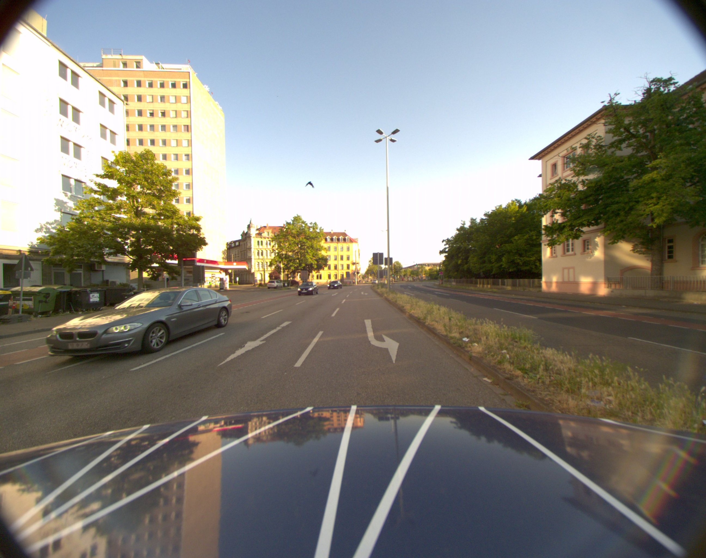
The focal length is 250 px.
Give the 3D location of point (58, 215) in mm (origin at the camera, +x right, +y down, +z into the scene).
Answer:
(-21252, -4766, 17777)

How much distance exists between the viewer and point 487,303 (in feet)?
51.5

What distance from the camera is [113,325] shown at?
207 inches

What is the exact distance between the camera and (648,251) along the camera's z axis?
15.4 meters

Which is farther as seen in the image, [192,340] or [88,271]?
[88,271]

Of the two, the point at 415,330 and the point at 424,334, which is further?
the point at 415,330

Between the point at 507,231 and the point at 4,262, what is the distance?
4236cm

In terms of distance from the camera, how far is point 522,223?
29131 mm

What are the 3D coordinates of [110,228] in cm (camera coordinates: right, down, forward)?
(-1520, -333, 1542)

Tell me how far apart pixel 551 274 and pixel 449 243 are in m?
23.7

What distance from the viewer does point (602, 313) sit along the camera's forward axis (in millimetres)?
11136

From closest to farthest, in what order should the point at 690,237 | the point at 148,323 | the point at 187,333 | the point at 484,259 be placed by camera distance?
the point at 148,323, the point at 187,333, the point at 690,237, the point at 484,259

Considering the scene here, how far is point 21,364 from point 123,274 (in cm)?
2225

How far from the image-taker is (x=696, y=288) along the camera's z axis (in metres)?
15.3

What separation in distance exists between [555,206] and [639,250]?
7464 mm

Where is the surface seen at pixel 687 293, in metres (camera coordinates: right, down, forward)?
(17.31, 0.61, 12.87)

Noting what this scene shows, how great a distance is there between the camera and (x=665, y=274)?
16.9m

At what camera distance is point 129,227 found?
590 inches

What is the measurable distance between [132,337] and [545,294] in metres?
26.3

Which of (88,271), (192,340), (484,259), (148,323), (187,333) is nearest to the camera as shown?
(148,323)

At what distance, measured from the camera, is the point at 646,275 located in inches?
678

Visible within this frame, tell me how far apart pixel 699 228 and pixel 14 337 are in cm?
3107

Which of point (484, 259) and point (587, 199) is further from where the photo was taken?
point (484, 259)
